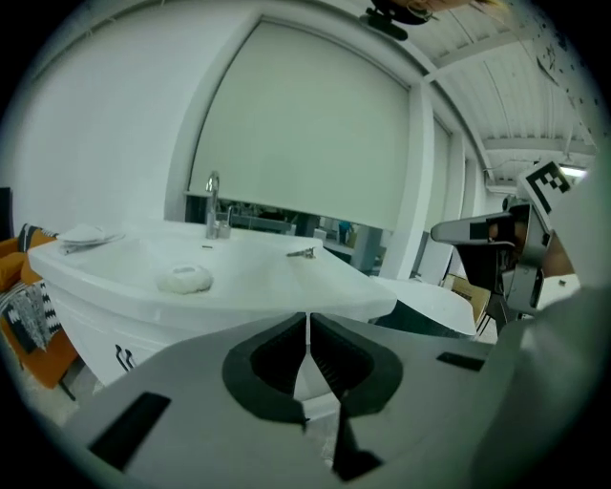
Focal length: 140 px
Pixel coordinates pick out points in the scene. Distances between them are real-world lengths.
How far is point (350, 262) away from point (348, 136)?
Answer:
Approximately 1319 millimeters.
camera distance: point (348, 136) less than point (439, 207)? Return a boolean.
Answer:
True
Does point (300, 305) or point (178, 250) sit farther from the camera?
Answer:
Point (178, 250) sits farther back.
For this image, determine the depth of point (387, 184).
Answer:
The depth is 1008 millimeters.
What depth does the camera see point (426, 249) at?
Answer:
Maybe 1645 millimeters.
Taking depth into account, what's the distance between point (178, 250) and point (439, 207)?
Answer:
Just about 2340 millimeters.
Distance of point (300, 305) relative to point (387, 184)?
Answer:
Best guess: 1165 millimeters.
